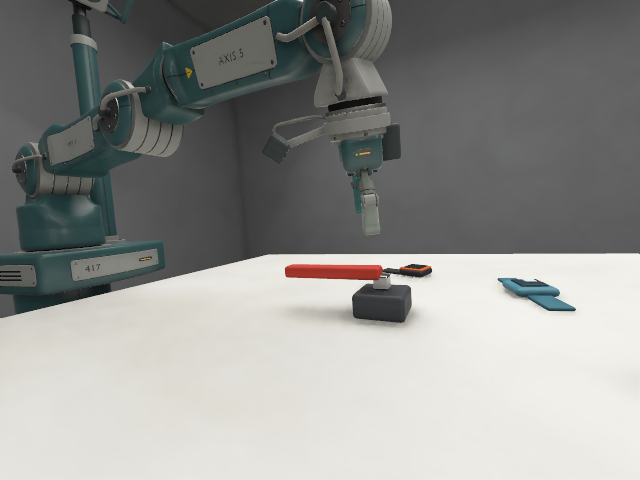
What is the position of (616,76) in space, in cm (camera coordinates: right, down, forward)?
(171.7, -94.7, 166.4)

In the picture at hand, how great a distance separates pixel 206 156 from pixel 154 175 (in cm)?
55.2

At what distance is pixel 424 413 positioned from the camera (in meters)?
0.171

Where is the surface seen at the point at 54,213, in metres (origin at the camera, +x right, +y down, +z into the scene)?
(-0.550, -0.055, 0.595)

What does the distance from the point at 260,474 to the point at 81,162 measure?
1.992ft

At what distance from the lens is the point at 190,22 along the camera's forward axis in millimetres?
2397

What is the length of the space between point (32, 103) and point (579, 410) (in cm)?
225.0

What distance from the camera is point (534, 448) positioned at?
5.59 inches

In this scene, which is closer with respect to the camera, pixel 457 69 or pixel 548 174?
pixel 548 174

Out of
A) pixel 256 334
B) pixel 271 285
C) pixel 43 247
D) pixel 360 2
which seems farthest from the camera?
pixel 43 247

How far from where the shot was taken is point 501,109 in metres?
1.913

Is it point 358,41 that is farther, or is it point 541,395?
point 358,41

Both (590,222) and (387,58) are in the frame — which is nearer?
(590,222)

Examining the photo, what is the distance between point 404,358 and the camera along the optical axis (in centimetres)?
23.8

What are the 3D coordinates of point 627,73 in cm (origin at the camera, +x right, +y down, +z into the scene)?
(175.9, -95.2, 164.3)

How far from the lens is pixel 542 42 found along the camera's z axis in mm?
1791

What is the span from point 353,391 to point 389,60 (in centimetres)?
252.1

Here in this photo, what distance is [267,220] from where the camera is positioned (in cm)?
280.0

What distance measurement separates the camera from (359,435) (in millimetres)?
157

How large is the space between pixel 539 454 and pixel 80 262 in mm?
738

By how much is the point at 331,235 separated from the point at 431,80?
1.391 meters

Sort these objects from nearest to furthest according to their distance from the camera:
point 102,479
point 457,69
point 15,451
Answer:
point 102,479, point 15,451, point 457,69

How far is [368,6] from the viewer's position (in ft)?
0.773
